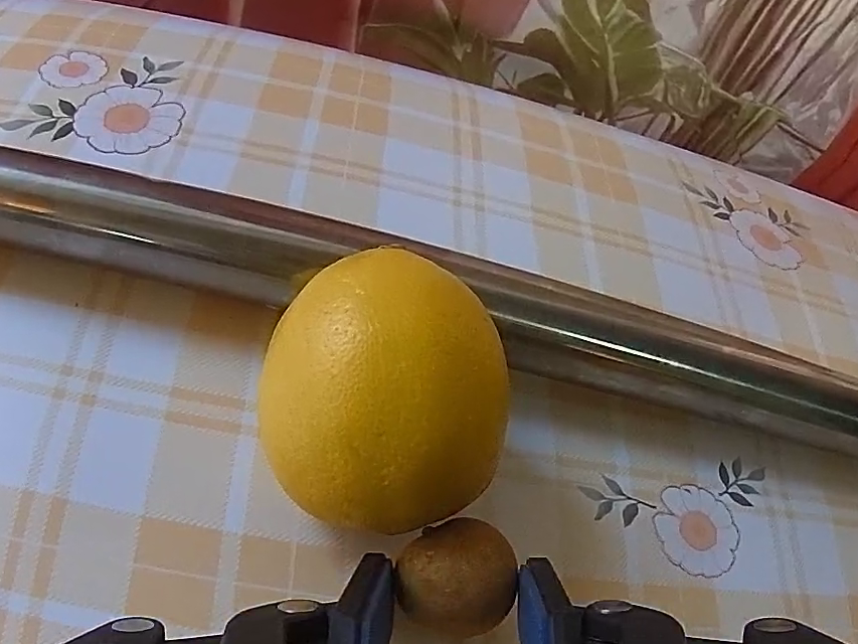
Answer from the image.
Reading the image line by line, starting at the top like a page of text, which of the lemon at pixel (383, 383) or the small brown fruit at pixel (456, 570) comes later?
The small brown fruit.
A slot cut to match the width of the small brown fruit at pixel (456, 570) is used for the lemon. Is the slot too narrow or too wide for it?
Too narrow.
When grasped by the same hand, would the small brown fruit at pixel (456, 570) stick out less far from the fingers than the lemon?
Yes.
